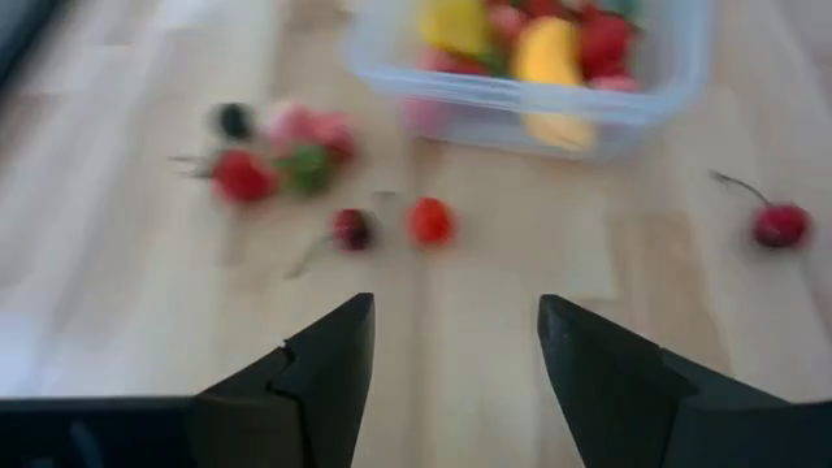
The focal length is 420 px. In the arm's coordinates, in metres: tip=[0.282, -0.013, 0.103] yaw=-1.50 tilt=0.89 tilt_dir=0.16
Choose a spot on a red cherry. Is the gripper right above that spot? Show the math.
Red cherry: pixel (429, 220)
Where the gripper would land: (466, 390)
Gap right in the picture: about -0.014 m
Gap up in the picture: about 0.080 m
Picture right, in the arm's axes = (cos(yaw), sin(yaw)) = (cos(-1.50), sin(-1.50)) = (0.071, -0.997)
Picture up, in the arm's axes = (-sin(yaw), cos(yaw)) = (0.997, 0.071)
Move = gap right * picture right + gap up * picture up = -0.014 * (0.071, -0.997) + 0.080 * (0.997, 0.071) = (0.079, 0.020) m
Target = tip + move = (0.282, -0.013) + (0.079, 0.020) = (0.361, 0.007) m
Distance to move = sqrt(0.079^2 + 0.020^2) = 0.081 m
Lined up (within 0.02 m)? 0.081 >= 0.02, so no
